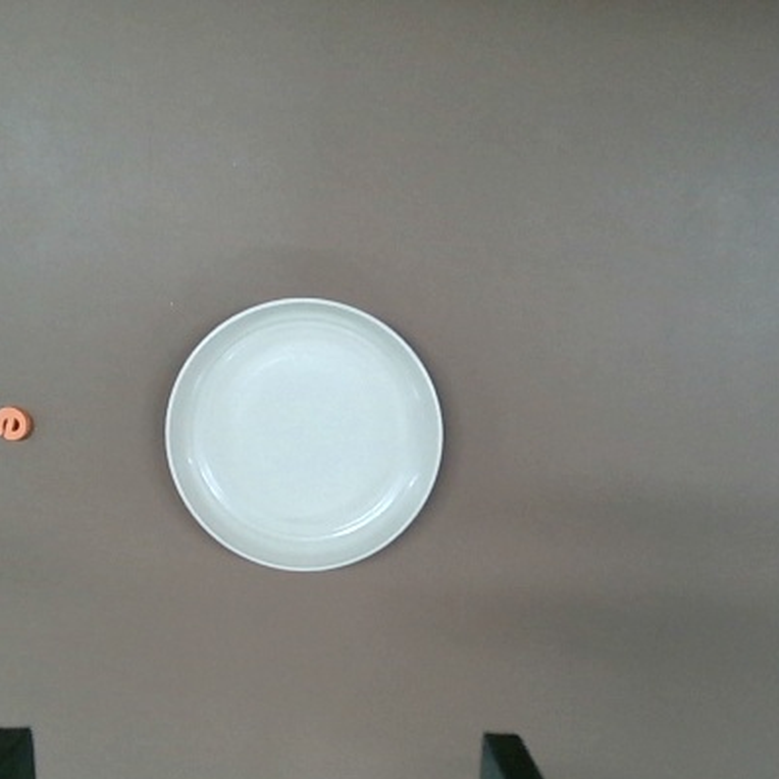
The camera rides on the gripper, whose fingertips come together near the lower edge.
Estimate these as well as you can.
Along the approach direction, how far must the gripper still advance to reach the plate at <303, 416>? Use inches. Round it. about 16 in
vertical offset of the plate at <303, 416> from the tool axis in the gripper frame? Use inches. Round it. up 2 in
